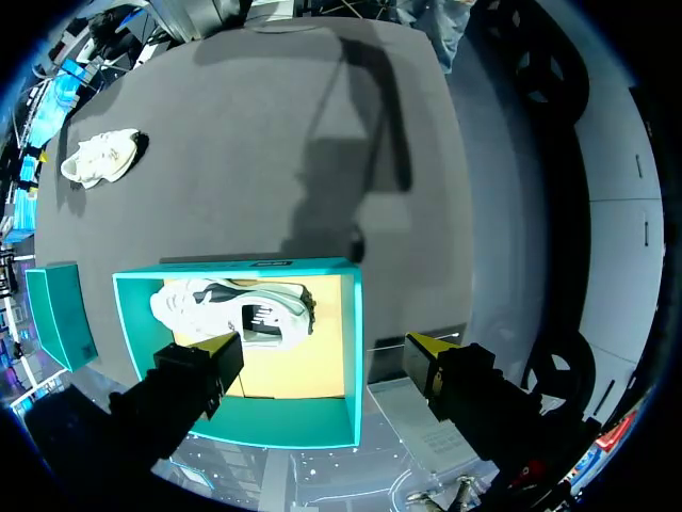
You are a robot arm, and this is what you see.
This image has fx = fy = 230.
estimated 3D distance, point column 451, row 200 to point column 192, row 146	52.5 centimetres
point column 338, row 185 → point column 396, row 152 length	13.1 centimetres
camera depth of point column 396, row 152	37.8 centimetres
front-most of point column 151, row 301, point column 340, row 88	Point column 151, row 301
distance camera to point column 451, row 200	39.4 centimetres
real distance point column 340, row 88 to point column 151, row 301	53.4 centimetres
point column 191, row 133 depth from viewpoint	34.2 centimetres
